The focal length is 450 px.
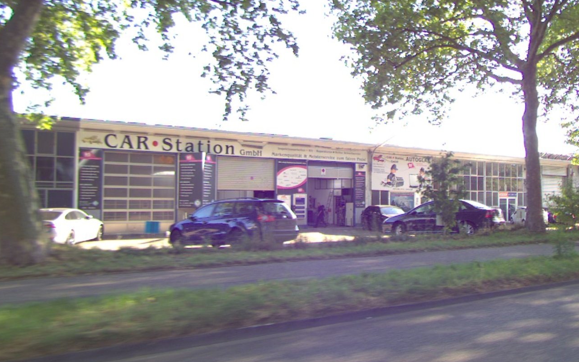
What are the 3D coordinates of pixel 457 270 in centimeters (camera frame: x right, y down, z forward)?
(286, 147, 737)

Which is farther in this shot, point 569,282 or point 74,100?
point 74,100

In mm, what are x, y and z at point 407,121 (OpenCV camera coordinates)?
(5354, -2577, 19838)

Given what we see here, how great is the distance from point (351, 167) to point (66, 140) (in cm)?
1624

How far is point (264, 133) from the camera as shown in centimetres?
2551

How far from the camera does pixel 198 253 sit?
396 inches

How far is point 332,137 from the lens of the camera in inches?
1081

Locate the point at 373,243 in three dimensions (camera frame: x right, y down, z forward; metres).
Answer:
(2.17, 1.54, 11.30)

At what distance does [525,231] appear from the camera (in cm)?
1370

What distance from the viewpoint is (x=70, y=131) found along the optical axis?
71.8ft

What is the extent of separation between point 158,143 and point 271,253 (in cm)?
1569

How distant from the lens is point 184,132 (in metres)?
24.2

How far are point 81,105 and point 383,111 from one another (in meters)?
10.2

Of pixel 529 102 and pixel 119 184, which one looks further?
pixel 119 184

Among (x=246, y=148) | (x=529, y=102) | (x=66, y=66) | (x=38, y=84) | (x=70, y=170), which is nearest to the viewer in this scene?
(x=66, y=66)

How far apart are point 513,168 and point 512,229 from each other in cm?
3417

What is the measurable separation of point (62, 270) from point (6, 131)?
8.30ft

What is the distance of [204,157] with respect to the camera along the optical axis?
2392 centimetres

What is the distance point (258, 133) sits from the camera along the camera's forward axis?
83.0ft

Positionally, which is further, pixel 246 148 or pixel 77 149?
pixel 246 148

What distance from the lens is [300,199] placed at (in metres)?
27.0

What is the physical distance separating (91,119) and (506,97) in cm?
1960

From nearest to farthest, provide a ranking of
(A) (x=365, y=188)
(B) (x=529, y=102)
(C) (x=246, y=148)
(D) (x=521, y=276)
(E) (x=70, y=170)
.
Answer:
(D) (x=521, y=276) < (B) (x=529, y=102) < (E) (x=70, y=170) < (C) (x=246, y=148) < (A) (x=365, y=188)
